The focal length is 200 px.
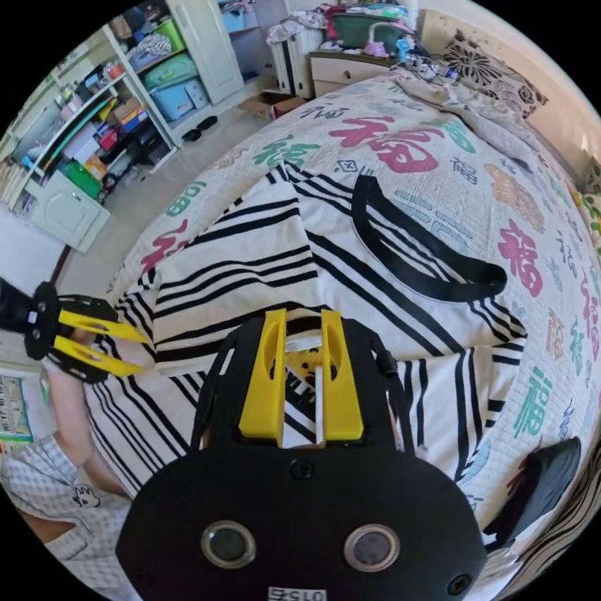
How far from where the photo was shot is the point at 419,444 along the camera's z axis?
147 millimetres

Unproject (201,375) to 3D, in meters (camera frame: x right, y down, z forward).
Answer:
(-0.112, 0.082, 0.197)

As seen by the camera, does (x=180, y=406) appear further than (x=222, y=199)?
No

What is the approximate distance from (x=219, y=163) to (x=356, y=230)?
0.299 meters

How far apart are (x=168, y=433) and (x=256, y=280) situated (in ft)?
0.727

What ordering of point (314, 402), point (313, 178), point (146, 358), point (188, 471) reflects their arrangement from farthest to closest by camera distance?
point (313, 178) > point (146, 358) > point (314, 402) > point (188, 471)

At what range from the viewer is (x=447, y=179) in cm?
23.7

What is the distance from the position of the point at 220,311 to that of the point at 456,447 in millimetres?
311

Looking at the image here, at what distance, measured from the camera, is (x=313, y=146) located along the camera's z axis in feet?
0.930

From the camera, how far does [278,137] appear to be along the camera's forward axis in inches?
12.17

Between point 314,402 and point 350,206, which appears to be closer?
point 314,402

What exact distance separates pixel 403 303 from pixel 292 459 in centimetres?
18.6

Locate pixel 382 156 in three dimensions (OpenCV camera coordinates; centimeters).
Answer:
(13.1, -23.5, 25.9)

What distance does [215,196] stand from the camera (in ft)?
0.913

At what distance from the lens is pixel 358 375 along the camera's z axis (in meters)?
0.074

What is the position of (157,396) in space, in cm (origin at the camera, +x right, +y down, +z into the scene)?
(-18.3, 11.7, 19.4)

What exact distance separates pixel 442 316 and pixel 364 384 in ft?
0.564

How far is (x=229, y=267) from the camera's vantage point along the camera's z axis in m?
0.224

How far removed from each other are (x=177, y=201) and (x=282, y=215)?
0.213 meters

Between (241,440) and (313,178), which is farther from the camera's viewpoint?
(313,178)

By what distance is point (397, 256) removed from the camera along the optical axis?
0.195 metres

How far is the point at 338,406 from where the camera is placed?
6.3 cm

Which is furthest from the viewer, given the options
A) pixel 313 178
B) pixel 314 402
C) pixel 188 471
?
pixel 313 178
